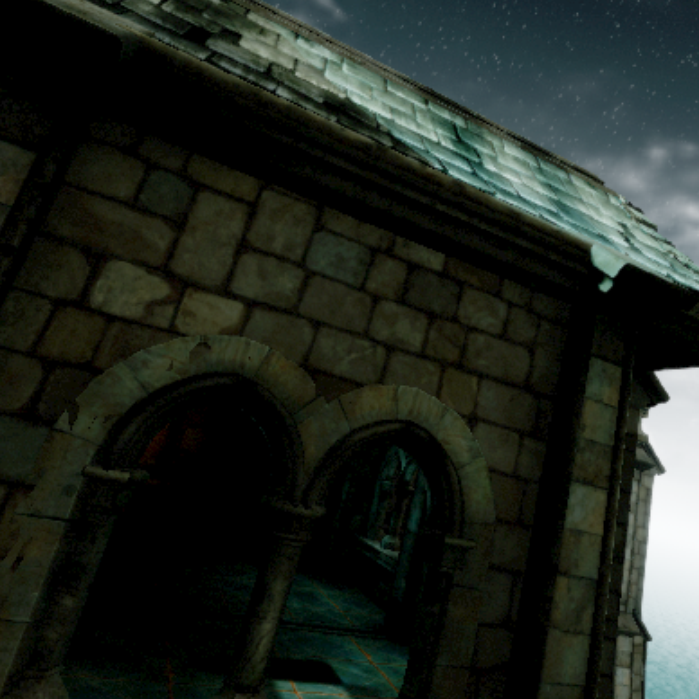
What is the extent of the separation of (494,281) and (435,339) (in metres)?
0.64

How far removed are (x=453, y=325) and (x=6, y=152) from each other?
264cm

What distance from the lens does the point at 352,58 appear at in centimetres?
512

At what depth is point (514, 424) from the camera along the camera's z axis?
12.9ft

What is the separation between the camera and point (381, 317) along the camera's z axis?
371 cm

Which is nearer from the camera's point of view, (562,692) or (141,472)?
(141,472)

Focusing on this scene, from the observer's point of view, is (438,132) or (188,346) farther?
(438,132)

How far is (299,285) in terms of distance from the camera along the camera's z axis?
357cm

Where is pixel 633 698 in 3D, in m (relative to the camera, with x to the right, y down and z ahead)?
(8.32, 10.02, 16.75)

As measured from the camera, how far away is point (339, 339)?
3.62 m

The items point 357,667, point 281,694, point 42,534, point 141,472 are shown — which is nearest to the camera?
point 42,534

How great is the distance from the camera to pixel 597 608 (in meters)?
3.80

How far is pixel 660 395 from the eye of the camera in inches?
273

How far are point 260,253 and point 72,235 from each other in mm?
950

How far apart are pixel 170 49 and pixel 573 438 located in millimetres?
3441

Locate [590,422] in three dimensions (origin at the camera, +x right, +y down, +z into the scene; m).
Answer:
(1.72, 0.51, 3.94)

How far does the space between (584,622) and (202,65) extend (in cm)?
415

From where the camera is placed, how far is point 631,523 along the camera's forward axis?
17.2 metres

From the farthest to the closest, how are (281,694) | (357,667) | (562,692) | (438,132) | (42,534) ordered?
(357,667)
(281,694)
(438,132)
(562,692)
(42,534)

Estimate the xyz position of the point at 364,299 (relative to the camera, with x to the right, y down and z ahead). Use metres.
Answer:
(0.12, -0.33, 3.68)

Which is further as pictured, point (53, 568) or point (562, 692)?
point (562, 692)

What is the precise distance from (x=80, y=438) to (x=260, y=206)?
1558 millimetres

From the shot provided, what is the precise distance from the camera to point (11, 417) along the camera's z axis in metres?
3.10
